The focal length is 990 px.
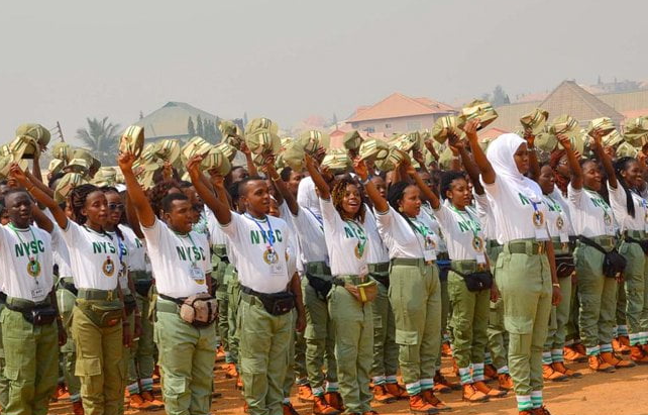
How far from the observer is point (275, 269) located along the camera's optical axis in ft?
28.4

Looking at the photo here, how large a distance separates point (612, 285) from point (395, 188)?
3.25m

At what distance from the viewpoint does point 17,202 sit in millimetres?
9029

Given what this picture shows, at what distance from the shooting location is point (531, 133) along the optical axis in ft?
31.8

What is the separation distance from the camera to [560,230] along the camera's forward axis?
11.3 meters

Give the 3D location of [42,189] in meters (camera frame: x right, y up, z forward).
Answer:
(-2.56, 0.17, 9.02)

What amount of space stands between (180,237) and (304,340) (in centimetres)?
275

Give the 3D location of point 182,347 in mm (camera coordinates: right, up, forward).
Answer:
(-1177, -1165, 8203)

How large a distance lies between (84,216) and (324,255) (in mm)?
2569

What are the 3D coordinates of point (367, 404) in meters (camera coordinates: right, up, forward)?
(0.42, -1.88, 9.42)

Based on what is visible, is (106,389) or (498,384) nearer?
(106,389)

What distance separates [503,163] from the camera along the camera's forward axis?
8847mm

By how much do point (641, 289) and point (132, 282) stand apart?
619 cm

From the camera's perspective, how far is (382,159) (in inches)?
394

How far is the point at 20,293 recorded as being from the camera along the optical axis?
8.96 metres

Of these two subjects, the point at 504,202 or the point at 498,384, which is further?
the point at 498,384

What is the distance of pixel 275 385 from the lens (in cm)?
877

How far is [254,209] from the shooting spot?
8.78 metres

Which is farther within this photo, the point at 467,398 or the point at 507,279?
the point at 467,398

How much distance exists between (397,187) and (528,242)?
212 centimetres

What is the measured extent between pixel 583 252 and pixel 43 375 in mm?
6330
